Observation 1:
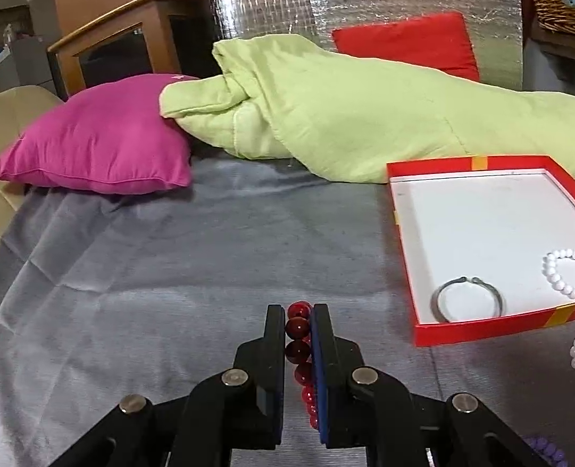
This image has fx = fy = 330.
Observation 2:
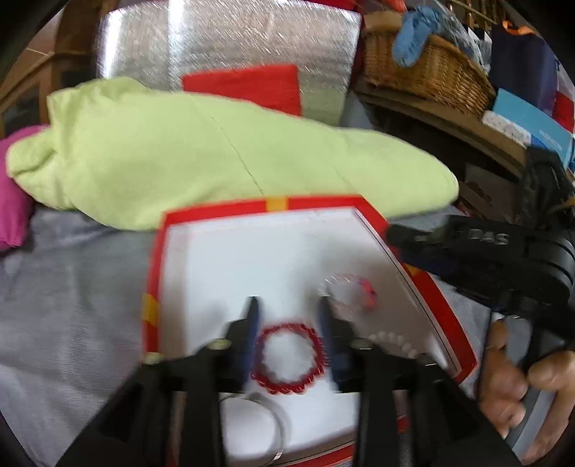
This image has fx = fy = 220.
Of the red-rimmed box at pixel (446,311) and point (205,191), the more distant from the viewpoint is point (205,191).
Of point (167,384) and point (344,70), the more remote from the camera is point (344,70).
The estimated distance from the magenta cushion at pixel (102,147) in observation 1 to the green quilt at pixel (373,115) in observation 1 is 43.0 centimeters.
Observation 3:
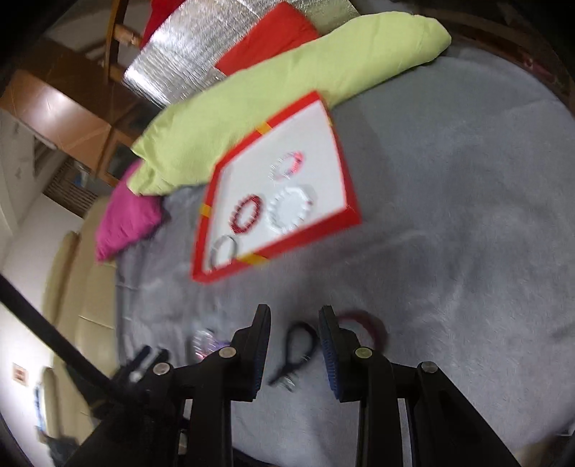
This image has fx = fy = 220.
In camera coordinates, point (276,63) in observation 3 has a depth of 30.1 centimeters.
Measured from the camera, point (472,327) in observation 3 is 10.9 centimeters away.
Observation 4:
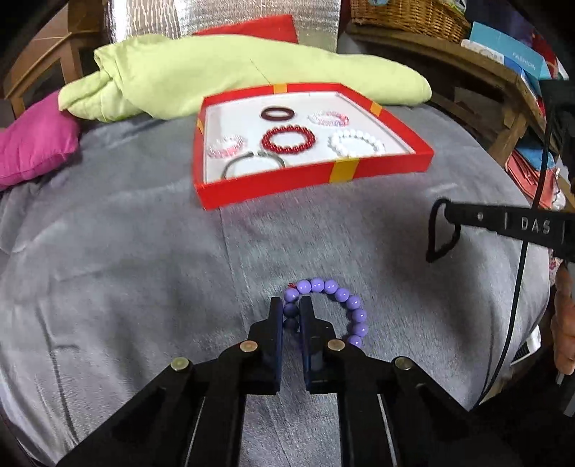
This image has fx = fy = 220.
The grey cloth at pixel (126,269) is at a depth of 14.8 centimeters.
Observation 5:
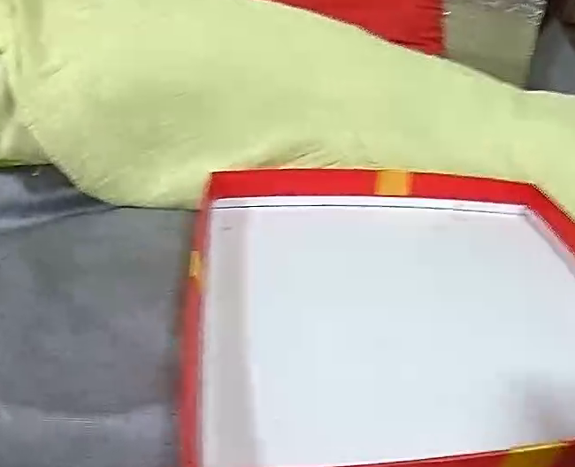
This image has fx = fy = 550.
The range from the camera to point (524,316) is 30.0 centimeters.
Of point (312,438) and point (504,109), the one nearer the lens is point (312,438).
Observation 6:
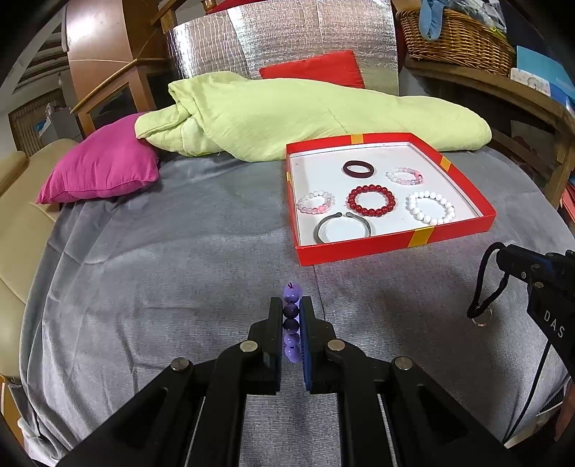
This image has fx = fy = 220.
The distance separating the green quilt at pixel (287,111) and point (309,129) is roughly 5.7 centimeters.
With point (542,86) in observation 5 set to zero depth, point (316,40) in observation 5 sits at -61.4 centimeters.
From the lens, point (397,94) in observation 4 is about 36.3 centimeters away.
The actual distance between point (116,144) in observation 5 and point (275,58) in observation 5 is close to 13.3 centimeters.
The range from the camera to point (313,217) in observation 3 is 23.1 centimeters.
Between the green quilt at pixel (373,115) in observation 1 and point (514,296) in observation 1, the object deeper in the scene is the green quilt at pixel (373,115) in observation 1.
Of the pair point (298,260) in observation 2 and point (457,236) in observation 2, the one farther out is point (298,260) in observation 2.
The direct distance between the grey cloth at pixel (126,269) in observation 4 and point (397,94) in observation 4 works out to 57.0 centimeters.
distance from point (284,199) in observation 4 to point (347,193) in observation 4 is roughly 5.9 centimeters
